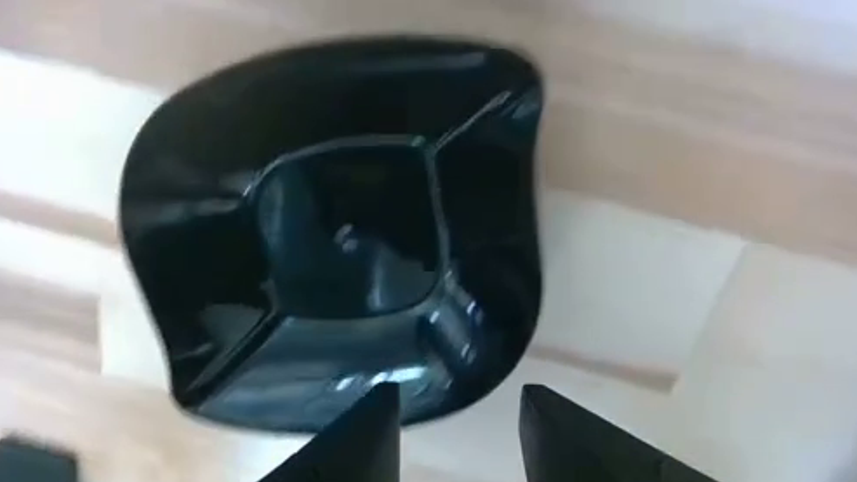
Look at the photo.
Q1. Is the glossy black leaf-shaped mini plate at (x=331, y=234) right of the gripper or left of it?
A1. left

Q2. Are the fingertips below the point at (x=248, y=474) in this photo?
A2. no

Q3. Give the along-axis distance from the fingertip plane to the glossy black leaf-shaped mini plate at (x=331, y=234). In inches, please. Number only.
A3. 0.9

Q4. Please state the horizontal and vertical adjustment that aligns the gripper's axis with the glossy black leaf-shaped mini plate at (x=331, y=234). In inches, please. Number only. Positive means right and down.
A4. [-1.1, -1.1]

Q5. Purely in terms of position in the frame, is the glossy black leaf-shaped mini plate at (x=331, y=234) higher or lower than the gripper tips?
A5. higher

